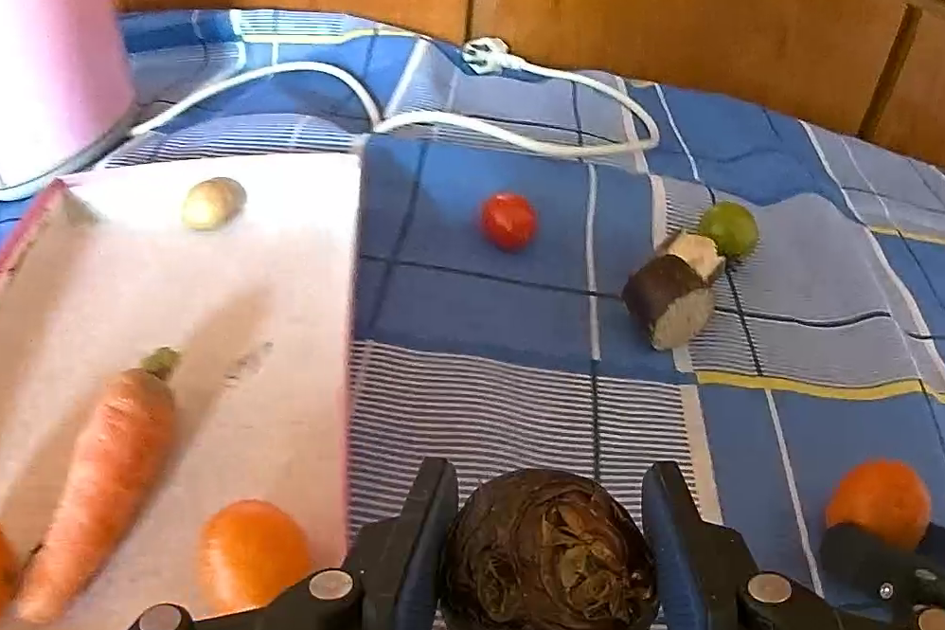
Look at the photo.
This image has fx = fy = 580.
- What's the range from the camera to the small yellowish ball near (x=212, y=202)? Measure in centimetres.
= 25.2
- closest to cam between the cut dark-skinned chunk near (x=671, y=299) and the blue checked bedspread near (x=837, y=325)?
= cut dark-skinned chunk
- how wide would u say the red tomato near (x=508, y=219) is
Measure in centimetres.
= 2.9
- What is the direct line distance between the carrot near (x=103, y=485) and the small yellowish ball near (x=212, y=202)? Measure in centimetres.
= 16.1
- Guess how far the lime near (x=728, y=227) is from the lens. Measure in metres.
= 0.297
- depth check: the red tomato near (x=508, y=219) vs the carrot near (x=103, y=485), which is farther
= red tomato
